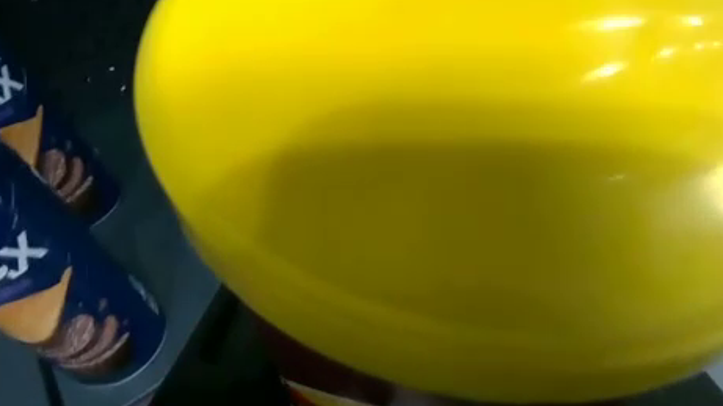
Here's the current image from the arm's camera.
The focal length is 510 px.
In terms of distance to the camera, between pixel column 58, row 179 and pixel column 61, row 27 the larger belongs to pixel column 61, row 27.
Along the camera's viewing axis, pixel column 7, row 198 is 204 mm out.
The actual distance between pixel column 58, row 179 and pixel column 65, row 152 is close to 19 mm.
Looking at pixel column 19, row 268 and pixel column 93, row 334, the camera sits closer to pixel column 19, row 268.
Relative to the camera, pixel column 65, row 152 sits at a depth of 351 mm.
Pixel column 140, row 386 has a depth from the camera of 297 mm.
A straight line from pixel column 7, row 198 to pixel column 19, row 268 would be 32 mm long.
